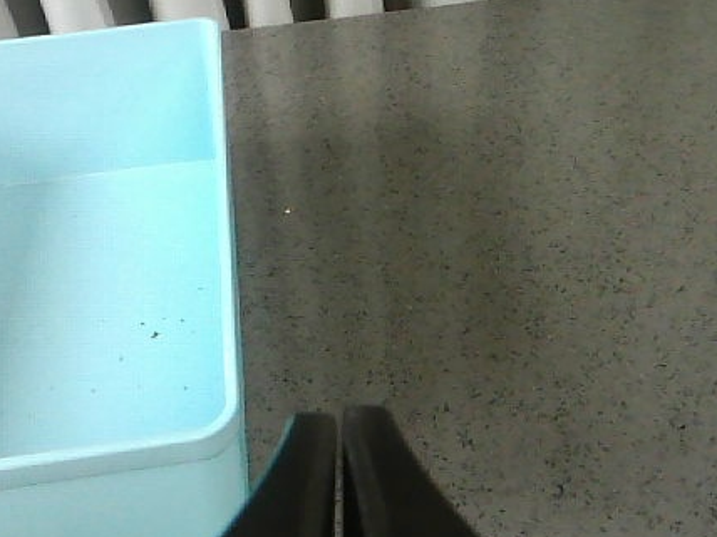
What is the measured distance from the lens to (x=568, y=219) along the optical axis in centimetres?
49.8

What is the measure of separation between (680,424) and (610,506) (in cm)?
5.8

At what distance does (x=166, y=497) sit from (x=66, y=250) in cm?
25.3

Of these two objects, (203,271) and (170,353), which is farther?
(203,271)

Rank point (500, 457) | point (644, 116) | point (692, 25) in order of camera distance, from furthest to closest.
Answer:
point (692, 25) > point (644, 116) > point (500, 457)

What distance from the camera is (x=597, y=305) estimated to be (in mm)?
445

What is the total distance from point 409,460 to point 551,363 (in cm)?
33.7

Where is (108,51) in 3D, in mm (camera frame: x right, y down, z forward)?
(-154, -134, 504)

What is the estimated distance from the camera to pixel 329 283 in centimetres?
47.2

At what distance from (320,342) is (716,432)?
7.75 inches

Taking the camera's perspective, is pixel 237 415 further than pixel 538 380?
No

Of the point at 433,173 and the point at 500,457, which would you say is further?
the point at 433,173

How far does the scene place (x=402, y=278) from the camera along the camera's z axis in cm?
47.0

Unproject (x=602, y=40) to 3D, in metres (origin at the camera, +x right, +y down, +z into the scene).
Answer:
(0.193, -0.181, 0.651)

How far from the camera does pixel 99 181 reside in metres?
0.555

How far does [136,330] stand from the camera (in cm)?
45.1

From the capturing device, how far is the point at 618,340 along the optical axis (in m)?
0.427

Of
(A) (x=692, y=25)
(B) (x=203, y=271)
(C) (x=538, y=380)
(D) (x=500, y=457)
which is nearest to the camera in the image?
(D) (x=500, y=457)

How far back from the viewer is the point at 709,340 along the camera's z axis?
422mm

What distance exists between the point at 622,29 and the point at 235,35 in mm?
320

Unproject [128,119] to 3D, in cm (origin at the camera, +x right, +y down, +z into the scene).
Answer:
(-15.1, -9.8, 53.8)

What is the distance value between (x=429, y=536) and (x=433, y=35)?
63.8 centimetres

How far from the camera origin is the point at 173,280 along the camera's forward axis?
1.569 feet
